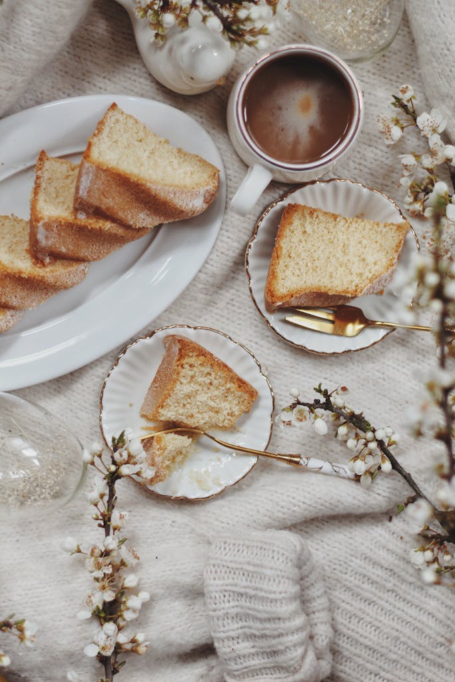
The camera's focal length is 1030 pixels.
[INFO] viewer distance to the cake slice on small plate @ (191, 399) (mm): 725
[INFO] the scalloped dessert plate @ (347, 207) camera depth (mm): 737
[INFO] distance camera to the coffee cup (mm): 691
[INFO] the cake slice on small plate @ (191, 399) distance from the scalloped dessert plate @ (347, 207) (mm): 176
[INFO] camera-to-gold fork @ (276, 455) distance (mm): 725
